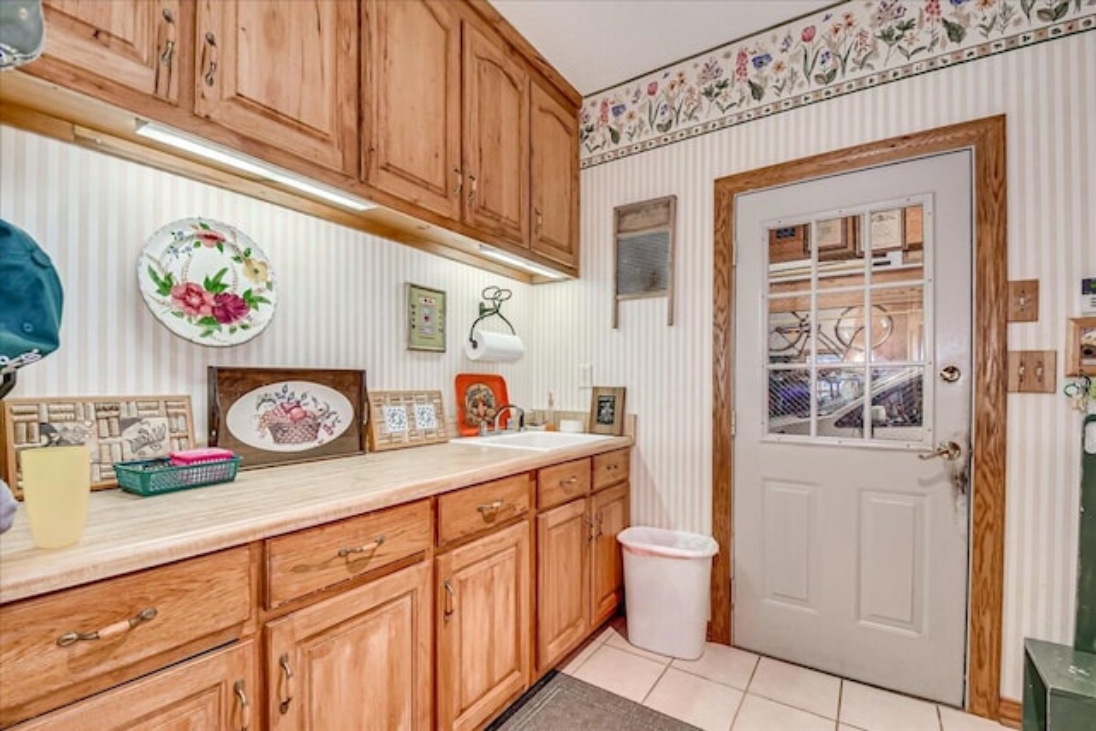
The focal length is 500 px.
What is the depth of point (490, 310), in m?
2.600
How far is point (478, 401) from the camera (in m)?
2.457
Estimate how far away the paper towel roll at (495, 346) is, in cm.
237.9
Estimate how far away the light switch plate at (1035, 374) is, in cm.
171.8
